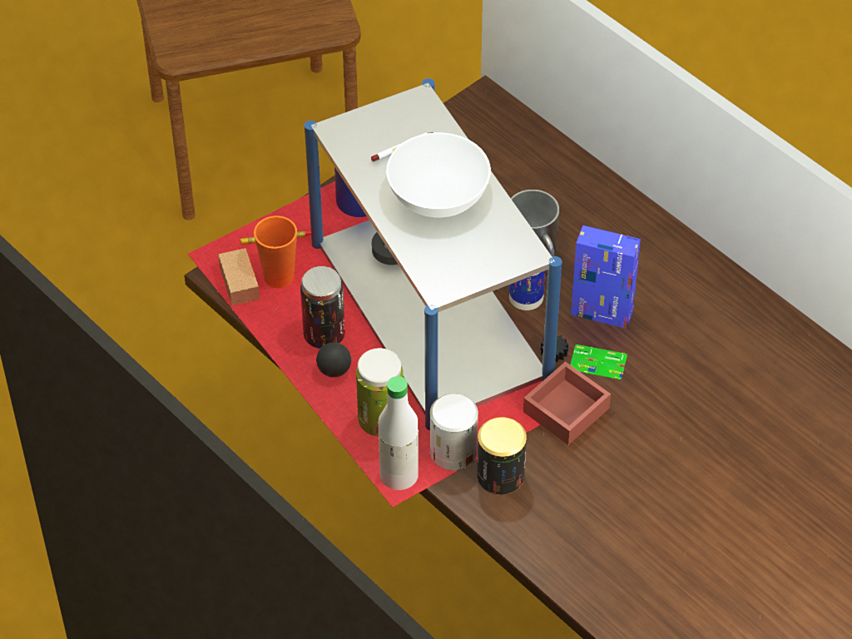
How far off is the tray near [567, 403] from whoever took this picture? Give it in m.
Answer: Approximately 3.68 m.
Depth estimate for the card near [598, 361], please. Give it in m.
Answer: Estimated at 3.74 m.
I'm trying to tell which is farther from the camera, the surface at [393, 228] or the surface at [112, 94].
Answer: The surface at [112, 94] is further.
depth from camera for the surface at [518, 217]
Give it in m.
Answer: Looks like 3.55 m.
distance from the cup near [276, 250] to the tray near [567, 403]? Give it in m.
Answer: Roughly 0.53 m in a straight line.
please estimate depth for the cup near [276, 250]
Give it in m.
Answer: The cup near [276, 250] sits about 3.75 m away.
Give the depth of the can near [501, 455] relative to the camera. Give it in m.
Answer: It's 3.49 m away.
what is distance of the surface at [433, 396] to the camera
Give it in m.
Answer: Close to 3.58 m.
